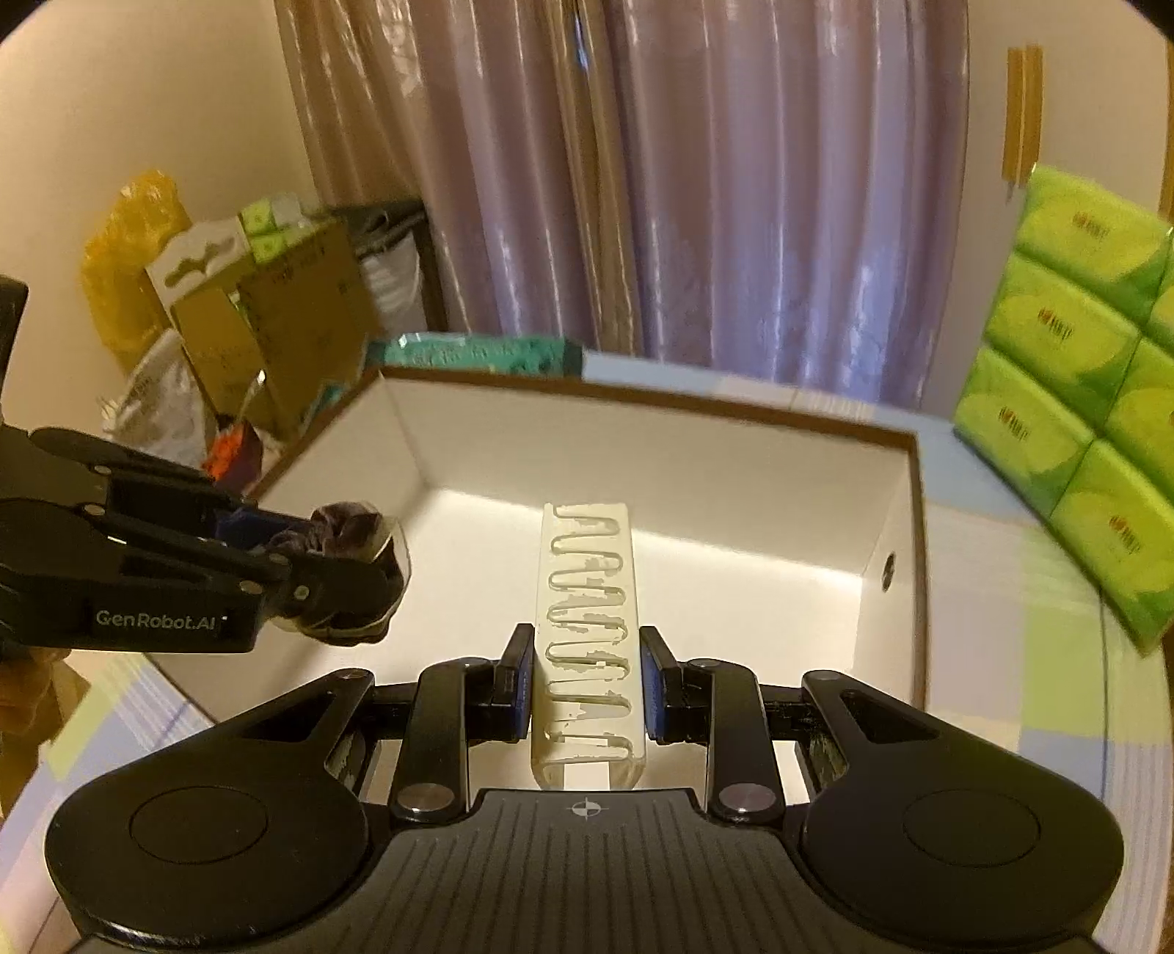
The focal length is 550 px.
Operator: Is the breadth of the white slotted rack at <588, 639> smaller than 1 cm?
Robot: no
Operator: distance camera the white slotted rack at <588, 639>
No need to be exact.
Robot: Around 13 cm.
